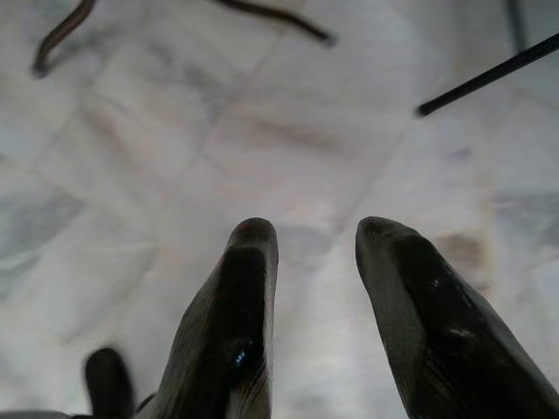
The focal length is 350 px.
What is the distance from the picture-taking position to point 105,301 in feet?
2.21

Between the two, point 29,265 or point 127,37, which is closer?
point 29,265

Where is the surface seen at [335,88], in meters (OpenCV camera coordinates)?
(0.129, -0.258, 0.784)

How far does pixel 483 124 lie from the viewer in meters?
0.76

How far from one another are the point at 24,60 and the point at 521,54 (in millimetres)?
1022

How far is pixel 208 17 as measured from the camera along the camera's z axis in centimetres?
81.7

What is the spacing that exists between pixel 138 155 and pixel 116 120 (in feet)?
0.35

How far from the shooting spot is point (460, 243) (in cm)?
66.5

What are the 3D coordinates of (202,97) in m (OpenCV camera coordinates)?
(-0.166, -0.235, 0.773)

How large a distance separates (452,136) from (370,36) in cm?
29.6

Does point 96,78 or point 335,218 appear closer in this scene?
point 335,218

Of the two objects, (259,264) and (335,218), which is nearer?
(259,264)

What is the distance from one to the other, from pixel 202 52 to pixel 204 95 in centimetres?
10.9

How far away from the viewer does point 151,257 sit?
26.75 inches

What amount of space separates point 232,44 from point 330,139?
0.32 metres

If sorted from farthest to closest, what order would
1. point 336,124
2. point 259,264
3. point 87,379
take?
point 336,124 > point 87,379 > point 259,264

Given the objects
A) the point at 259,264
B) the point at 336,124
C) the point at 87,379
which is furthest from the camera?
the point at 336,124

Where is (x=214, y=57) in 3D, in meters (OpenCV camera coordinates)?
(-0.143, -0.333, 0.795)

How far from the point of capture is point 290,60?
2.601ft

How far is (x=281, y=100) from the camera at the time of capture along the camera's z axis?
77.1 cm

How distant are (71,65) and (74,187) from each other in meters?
0.30

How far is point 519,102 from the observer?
0.77m

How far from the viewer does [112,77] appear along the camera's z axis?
0.80m
